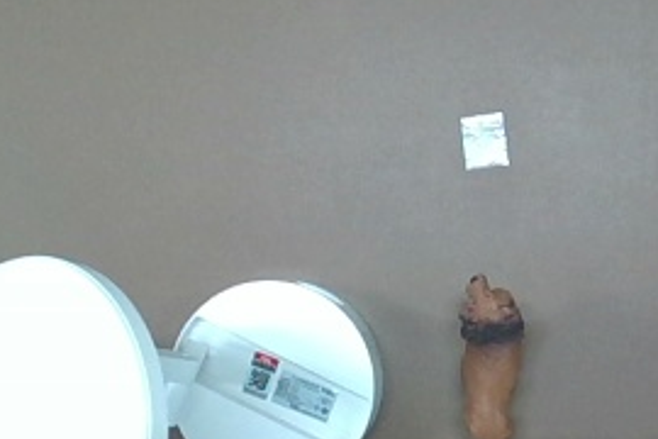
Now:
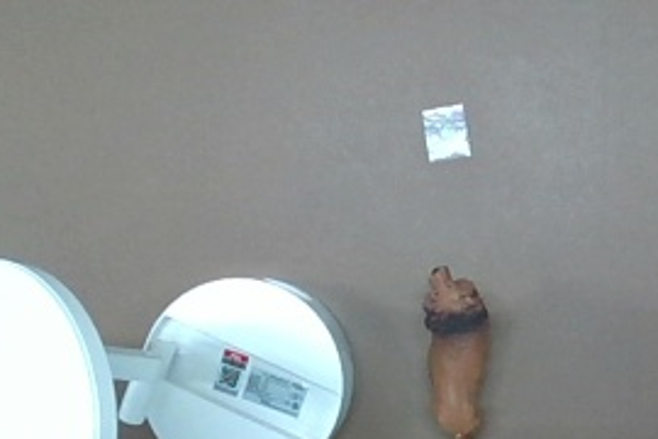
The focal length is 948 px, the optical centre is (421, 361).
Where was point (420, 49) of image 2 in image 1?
[460, 56]
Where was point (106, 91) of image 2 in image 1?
[142, 88]
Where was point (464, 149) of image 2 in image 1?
[502, 158]
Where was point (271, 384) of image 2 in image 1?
[301, 388]
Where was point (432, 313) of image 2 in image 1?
[469, 322]
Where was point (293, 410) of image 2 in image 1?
[322, 415]
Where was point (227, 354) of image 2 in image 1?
[257, 357]
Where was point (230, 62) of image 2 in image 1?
[268, 63]
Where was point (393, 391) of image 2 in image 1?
[423, 398]
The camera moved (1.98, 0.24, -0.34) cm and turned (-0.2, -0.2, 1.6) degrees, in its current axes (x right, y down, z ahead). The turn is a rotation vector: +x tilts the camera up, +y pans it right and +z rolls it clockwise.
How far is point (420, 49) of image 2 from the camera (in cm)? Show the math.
Match in image 1: (460, 56)
Lens distortion: small
Without the rotation = (460, 56) rotated by (0.2, 0.2, -1.6) degrees = (455, 51)
Parallax in x = 455 - 420 = 35 px
Pixels from centre = 455 - 421 = 34 px
Depth = (focal length · move right - pixels from centre · move ahead) / parallax = (948 · 1.98 - 34 · (-0.34)) / 35 = (1877.04 - (-11.56)) / 35 = 1888.6 / 35 = 54.0 cm
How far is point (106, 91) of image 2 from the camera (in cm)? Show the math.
Match in image 1: (142, 88)
Lens distortion: small
Without the rotation = (142, 88) rotated by (0.2, 0.2, -1.6) degrees = (138, 93)
Parallax in x = 138 - 106 = 32 px
Pixels from centre = 138 - 421 = -283 px
Depth = (focal length · move right - pixels from centre · move ahead) / parallax = (948 · 1.98 - (-283) · (-0.34)) / 32 = (1877.04 - 96.22) / 32 = 1780.82 / 32 = 55.7 cm
